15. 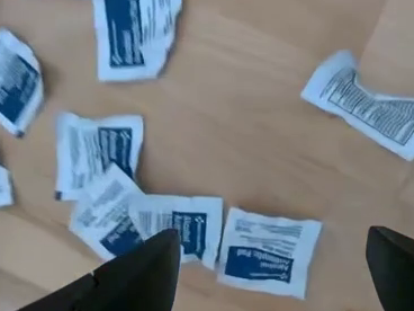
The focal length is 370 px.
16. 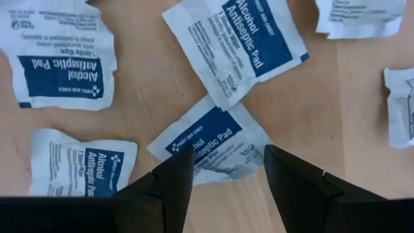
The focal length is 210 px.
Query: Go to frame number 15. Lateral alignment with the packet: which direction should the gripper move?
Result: right
